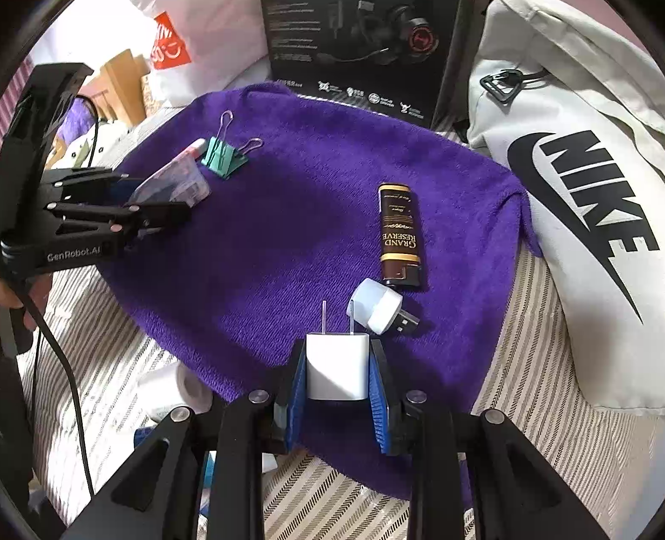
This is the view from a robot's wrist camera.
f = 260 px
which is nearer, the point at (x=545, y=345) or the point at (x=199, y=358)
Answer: The point at (x=199, y=358)
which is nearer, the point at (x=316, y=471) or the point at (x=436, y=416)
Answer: The point at (x=436, y=416)
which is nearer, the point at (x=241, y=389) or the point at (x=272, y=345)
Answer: The point at (x=241, y=389)
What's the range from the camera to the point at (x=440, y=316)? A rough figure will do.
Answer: ~137 millimeters
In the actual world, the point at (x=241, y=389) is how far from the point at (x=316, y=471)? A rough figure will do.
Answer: ~64 millimeters
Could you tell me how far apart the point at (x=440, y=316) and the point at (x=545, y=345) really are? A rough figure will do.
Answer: ~88 millimeters
